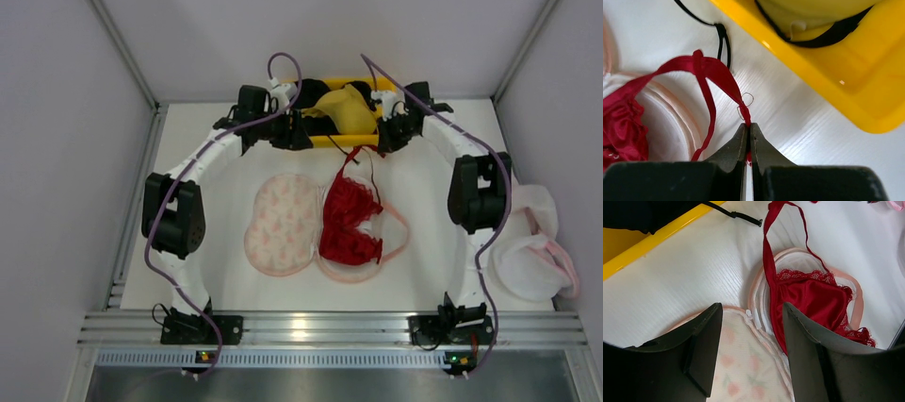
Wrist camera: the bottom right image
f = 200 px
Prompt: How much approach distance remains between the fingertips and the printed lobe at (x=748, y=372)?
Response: Roughly 0.3 in.

